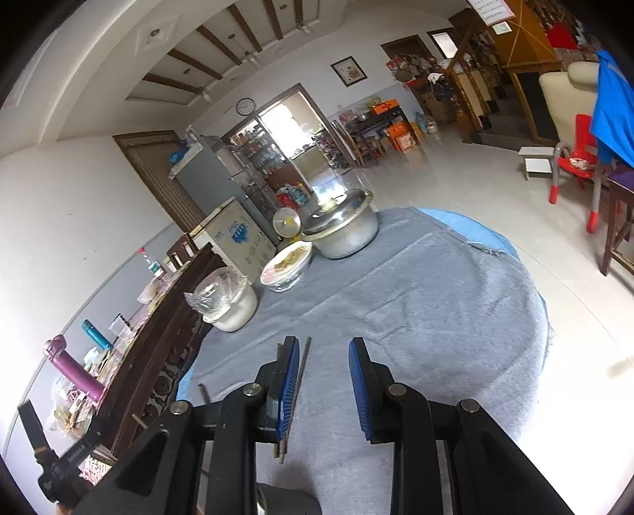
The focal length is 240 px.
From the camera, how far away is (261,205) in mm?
3210

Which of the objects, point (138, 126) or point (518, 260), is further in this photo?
point (138, 126)

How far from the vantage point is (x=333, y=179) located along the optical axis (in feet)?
14.745

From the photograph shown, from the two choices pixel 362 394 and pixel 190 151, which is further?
pixel 190 151

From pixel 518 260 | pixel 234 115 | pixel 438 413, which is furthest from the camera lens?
pixel 234 115

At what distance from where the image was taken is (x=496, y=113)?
1814 millimetres

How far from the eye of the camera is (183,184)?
2672 mm

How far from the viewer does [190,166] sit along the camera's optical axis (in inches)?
100.72

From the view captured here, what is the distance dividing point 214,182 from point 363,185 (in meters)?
1.976

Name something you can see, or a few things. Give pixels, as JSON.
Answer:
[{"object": "chopsticks", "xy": [303, 365]}]

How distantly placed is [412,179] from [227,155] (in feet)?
8.314

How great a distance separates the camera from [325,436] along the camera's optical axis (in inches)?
11.20

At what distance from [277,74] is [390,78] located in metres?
2.138

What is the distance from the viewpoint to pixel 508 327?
0.241 metres

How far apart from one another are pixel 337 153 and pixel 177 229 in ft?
11.475

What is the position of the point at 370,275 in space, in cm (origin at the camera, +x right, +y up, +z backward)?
(10.2, 0.8, -50.4)

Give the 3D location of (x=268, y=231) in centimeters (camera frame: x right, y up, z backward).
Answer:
(-67.1, 61.2, -300.4)

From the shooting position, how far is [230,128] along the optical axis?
3.779 metres
